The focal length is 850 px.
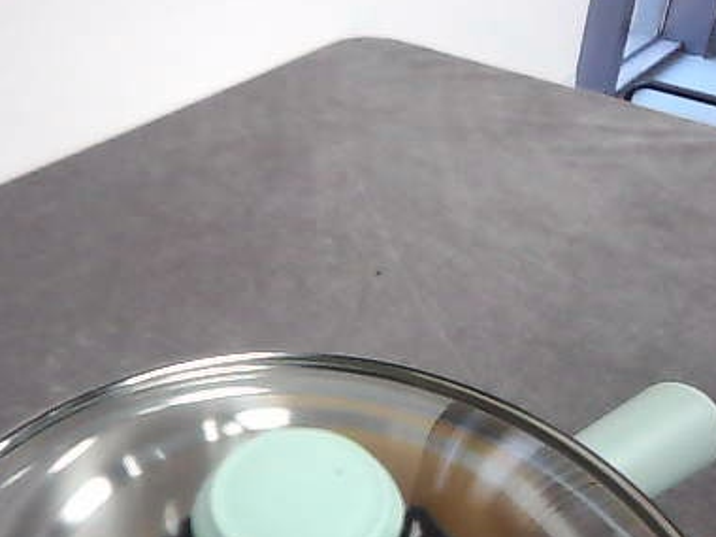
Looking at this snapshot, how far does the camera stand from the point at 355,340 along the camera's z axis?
0.497 meters

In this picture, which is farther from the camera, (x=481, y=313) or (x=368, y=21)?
(x=368, y=21)

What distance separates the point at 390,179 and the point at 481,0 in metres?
0.520

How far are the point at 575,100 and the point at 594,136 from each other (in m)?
0.071

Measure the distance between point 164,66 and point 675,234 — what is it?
42.1cm

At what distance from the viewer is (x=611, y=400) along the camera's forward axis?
465mm

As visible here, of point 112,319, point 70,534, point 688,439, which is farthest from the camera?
point 112,319

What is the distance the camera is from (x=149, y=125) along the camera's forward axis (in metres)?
0.724

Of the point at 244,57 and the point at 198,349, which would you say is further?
the point at 244,57

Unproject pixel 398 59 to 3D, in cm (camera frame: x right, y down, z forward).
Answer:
(3.9, -20.3, 86.2)

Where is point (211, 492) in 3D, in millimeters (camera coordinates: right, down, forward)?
(-20, 30, 113)

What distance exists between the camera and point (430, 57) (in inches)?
34.24

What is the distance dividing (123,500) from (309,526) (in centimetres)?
8.3

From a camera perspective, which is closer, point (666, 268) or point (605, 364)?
point (605, 364)

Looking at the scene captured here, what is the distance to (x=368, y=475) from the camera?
4.64 inches

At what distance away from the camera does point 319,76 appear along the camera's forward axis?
2.700ft

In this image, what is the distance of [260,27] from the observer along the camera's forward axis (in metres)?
0.797

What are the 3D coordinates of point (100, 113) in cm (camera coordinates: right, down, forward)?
(-20.5, -12.3, 68.4)

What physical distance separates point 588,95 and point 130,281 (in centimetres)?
47.4

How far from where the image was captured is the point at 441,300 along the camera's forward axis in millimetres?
534

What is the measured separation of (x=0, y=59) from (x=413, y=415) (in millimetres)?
515

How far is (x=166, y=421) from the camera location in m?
0.187

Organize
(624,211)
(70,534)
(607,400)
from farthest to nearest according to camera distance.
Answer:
1. (624,211)
2. (607,400)
3. (70,534)
